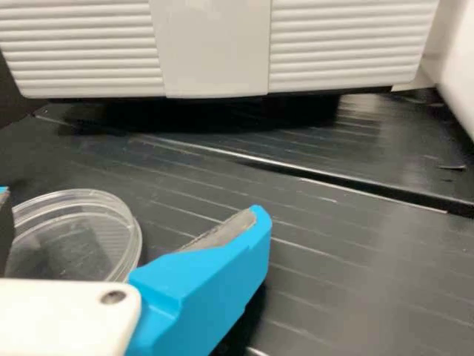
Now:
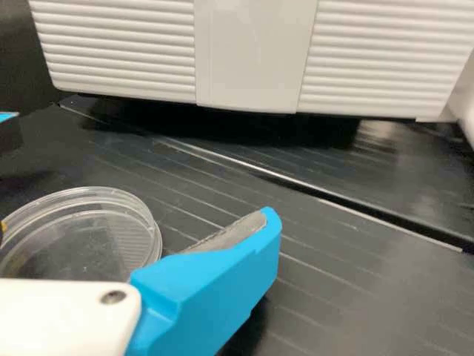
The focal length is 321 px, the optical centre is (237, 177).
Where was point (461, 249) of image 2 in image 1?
[445, 211]
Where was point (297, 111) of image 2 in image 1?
[269, 92]
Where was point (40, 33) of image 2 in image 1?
[0, 41]
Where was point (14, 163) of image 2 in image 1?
out of view
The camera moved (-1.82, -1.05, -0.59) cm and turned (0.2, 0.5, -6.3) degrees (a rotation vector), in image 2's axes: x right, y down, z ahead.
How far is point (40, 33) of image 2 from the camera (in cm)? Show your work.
Same point in image 1: (0, 41)
Lens distortion: small
Without the rotation = (0, 41) rotated by (-0.2, -0.5, 6.3) degrees = (12, 16)
Shift in x = 12 - 40 = -28 px
Pixels from centre = 12 - 237 = -225 px
Depth = (focal length * move right - pixels from centre * move ahead) / shift = (321 * (-1.82) - (-225) * (-0.59)) / (-28) = (-584.22 - 132.75) / (-28) = -716.97 / (-28) = 25.6 cm
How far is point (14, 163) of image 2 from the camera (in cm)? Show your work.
Same point in image 1: out of view, so can't triangulate
Depth ≈ 26.7 cm
